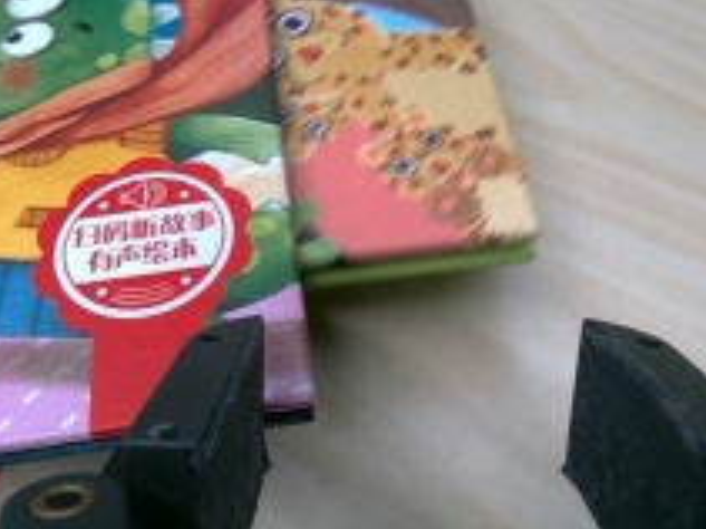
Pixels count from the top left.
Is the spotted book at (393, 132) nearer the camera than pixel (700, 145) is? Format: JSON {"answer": true}
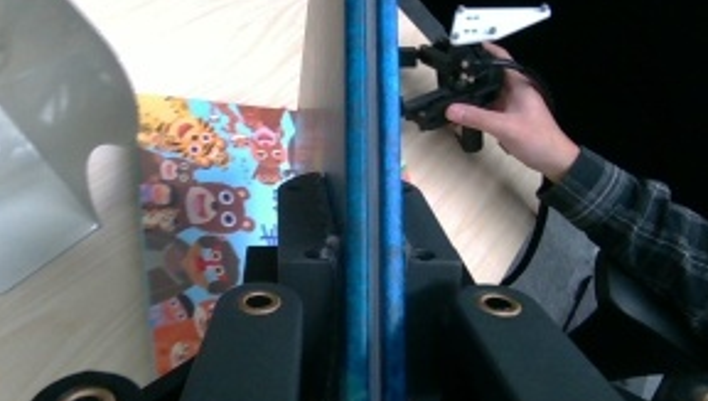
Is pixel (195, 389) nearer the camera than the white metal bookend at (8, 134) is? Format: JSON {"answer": true}
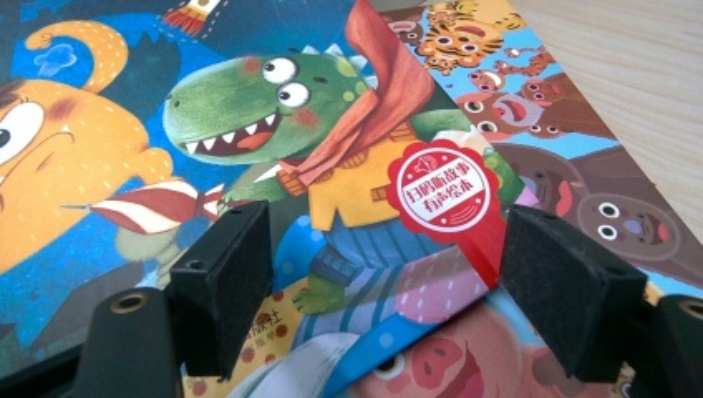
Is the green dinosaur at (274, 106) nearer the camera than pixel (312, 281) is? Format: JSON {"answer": false}
